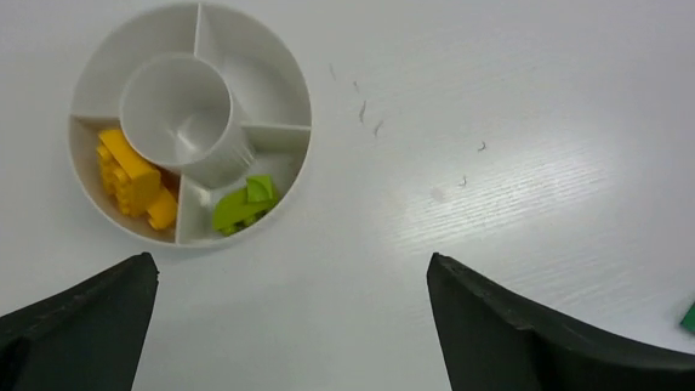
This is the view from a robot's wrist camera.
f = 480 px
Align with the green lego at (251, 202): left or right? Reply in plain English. With the gripper as reference, the green lego at (251, 202) sits to the left.
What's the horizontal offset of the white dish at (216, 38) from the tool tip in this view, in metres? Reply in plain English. The side-to-side move that centers the gripper on the white dish at (216, 38) is 0.054 m left.
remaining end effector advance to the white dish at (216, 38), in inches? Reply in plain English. The forward offset of the white dish at (216, 38) from the gripper's fingertips along the tool axis is 8.1 in.
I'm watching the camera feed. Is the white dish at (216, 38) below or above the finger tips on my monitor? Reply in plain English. In the image, the white dish at (216, 38) is above the finger tips.
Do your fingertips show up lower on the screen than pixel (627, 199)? Yes.
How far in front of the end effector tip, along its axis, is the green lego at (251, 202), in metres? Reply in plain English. The remaining forward travel before the fingers are even with the green lego at (251, 202) is 0.117 m.
